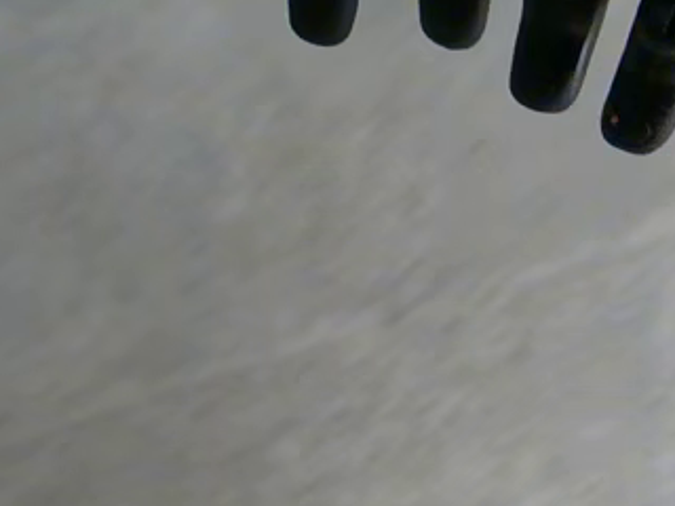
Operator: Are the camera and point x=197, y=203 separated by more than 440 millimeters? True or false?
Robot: True
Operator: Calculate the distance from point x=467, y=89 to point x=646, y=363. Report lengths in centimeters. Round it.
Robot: 39 centimeters
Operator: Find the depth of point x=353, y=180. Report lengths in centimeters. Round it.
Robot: 72 centimeters
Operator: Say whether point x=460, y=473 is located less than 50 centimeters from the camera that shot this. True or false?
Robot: False
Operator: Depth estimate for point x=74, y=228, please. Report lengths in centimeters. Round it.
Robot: 69 centimeters
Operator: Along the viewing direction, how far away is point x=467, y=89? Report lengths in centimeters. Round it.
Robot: 71 centimeters
